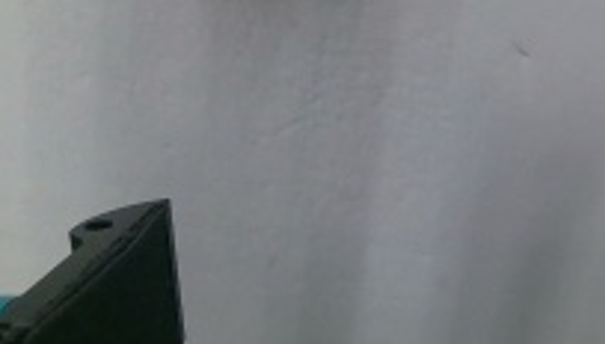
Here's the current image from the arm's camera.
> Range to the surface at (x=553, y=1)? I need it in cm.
Its depth is about 13.3 cm.
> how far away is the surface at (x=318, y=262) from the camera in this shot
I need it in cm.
Looks like 15.7 cm.
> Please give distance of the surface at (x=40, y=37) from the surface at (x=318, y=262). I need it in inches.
Roughly 3.3 in.
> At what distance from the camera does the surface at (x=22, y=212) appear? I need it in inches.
The depth is 6.7 in.
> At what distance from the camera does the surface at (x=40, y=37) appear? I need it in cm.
Looks like 15.9 cm.
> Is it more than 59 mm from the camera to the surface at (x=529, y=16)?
Yes
